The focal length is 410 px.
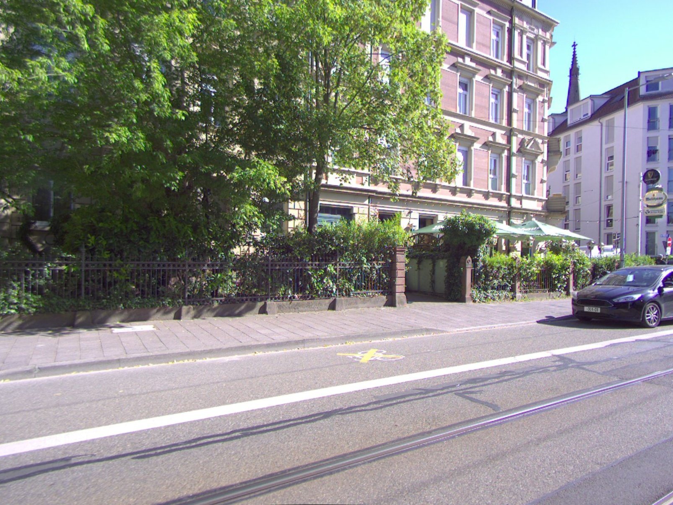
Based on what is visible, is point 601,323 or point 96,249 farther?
point 601,323

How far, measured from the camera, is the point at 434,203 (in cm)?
2141

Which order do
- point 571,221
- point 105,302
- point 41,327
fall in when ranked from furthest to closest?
1. point 571,221
2. point 105,302
3. point 41,327

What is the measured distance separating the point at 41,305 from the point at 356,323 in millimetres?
6040

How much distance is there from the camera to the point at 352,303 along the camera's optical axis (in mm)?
11335

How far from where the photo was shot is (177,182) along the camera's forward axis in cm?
855

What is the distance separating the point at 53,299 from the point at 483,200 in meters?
21.0

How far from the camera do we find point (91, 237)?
26.5 ft

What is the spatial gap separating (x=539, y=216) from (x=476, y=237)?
1515 cm

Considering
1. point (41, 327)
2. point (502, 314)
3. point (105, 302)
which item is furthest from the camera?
point (502, 314)

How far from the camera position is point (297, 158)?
9.33 meters

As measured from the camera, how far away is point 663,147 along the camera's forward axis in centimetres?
3806

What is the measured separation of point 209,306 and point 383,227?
5.27 metres

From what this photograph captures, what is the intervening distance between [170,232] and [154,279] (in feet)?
4.07

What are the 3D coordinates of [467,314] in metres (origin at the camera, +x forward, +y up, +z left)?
(11.18, -1.59, -3.49)

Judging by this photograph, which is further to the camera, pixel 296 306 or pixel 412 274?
pixel 412 274

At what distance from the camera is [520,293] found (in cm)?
1534

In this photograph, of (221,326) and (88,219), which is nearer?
(221,326)

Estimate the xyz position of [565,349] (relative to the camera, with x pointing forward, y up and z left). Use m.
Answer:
(7.36, -1.61, -3.97)

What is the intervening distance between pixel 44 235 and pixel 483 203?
2019 cm

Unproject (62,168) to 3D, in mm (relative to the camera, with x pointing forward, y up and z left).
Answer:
(8192, 1635, 5580)

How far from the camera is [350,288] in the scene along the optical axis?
11422mm

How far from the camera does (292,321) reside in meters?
8.65
